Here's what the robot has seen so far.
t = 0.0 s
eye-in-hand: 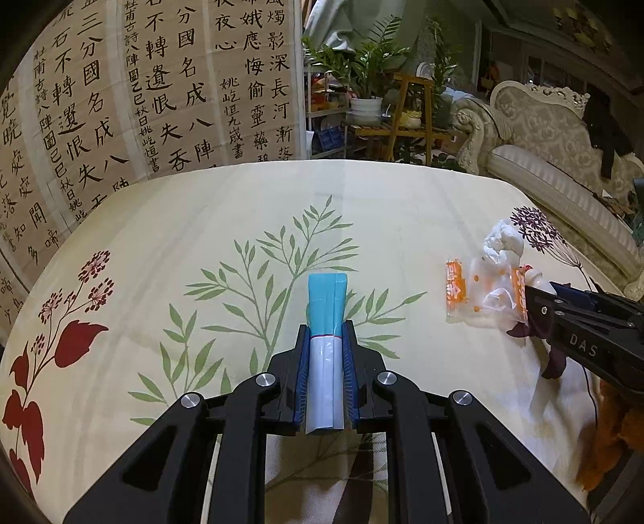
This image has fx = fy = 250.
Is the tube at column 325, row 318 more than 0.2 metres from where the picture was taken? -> No.
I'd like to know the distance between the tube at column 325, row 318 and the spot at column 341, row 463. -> 0.076 metres.
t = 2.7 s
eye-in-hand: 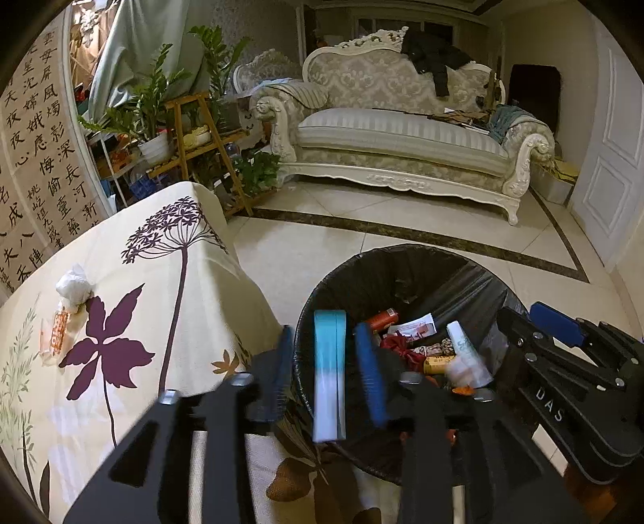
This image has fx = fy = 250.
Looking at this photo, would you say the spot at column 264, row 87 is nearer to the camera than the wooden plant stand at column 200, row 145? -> No.
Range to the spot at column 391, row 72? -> 1.334 metres.
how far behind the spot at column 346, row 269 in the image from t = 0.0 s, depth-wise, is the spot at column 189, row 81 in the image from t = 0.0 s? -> 0.307 metres.
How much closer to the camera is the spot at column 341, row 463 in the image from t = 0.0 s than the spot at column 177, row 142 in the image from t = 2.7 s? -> 0.765 metres.
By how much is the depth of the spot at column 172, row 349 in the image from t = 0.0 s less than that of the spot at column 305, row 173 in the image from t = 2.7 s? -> 1.333 metres.
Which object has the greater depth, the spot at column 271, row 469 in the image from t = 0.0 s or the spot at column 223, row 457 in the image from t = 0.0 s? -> The spot at column 271, row 469 in the image from t = 0.0 s.
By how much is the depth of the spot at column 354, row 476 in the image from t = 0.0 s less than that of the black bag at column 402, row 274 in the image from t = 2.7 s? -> 0.232 metres.
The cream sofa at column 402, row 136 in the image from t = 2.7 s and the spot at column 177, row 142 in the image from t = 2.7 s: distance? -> 1.119 metres.
